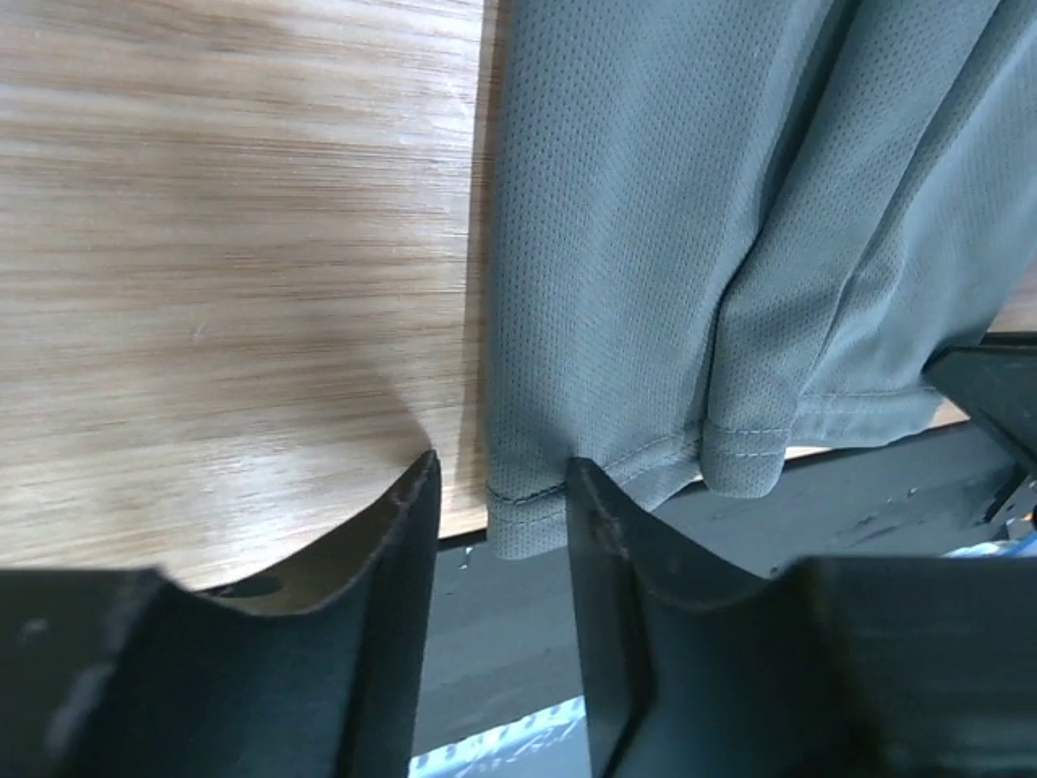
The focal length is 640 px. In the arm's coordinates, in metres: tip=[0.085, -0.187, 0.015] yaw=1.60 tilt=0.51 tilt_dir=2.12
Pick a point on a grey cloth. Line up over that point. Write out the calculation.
Grey cloth: pixel (765, 203)
Where the gripper would land: (505, 470)
Gap right in the picture ≈ 0.065 m
Gap up in the picture ≈ 0.054 m
Picture right, in the arm's axes = (cos(yaw), sin(yaw)) = (cos(1.60), sin(1.60)) = (-0.029, 1.000)
Picture up, in the arm's axes = (-sin(yaw), cos(yaw)) = (-1.000, -0.029)
Move = gap right × picture right + gap up × picture up = 0.065 × (-0.029, 1.000) + 0.054 × (-1.000, -0.029) = (-0.056, 0.063) m
Goal = tip + move = (0.085, -0.187) + (-0.056, 0.063) = (0.029, -0.124) m
Distance to move = √((-0.056)² + 0.063²) = 0.084 m
Lined up already (within 0.02 m)? 0.084 ≥ 0.02, so no
